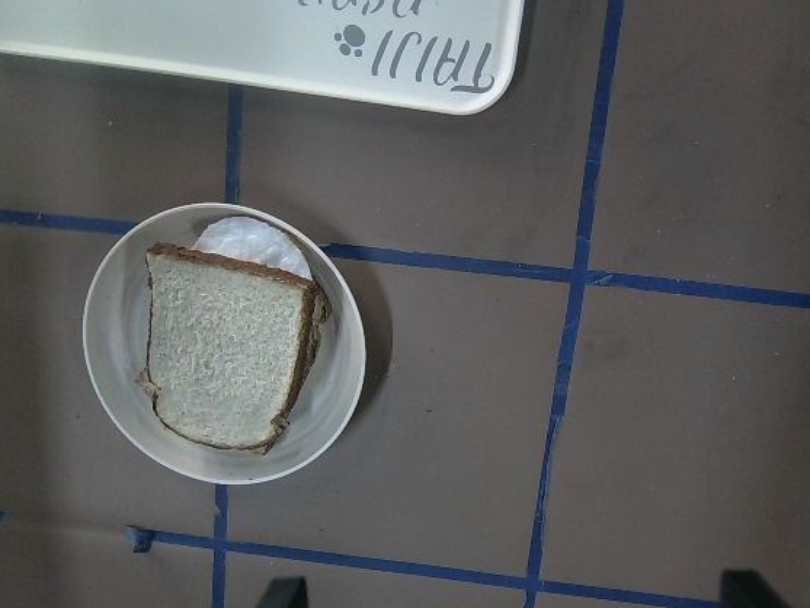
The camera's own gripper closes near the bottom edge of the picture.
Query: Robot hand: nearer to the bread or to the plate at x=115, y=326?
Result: the bread
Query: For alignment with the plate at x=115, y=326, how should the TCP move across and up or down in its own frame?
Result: 26.0 cm left / 3.4 cm up
